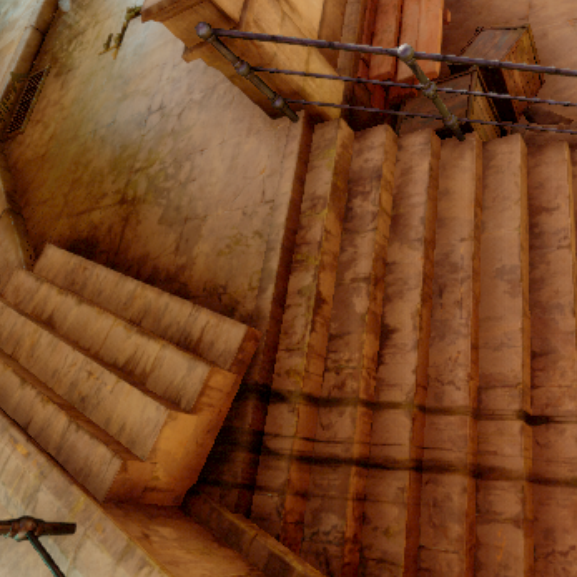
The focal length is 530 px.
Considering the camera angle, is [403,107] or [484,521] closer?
[484,521]

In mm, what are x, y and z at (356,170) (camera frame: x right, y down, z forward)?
(542, -901, 3993)

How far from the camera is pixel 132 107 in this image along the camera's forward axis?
19.4 feet

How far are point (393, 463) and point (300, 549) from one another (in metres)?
0.73

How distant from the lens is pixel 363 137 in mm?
4073

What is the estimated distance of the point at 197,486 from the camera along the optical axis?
342 centimetres

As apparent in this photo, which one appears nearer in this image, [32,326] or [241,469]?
[241,469]

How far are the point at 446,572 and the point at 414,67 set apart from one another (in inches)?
120

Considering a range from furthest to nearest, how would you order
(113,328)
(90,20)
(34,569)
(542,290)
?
(90,20)
(113,328)
(542,290)
(34,569)

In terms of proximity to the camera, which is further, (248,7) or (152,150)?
(152,150)

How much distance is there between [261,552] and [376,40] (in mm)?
4145

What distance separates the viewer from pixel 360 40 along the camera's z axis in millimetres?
4684

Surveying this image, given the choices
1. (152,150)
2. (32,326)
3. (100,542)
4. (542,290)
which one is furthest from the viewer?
(152,150)

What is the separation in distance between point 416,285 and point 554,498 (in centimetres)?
156

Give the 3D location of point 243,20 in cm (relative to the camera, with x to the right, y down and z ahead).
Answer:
(-25, -170, 343)

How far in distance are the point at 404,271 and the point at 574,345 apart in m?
1.22

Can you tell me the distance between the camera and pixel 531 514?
301 cm

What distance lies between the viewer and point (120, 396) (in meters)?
3.50

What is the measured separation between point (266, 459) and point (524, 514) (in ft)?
5.08

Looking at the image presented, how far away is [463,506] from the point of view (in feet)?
9.81

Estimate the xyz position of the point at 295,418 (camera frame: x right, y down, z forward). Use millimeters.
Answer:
(70, 781, 3291)

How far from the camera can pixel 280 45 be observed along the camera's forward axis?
12.4 ft

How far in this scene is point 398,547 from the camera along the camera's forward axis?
2.99 metres
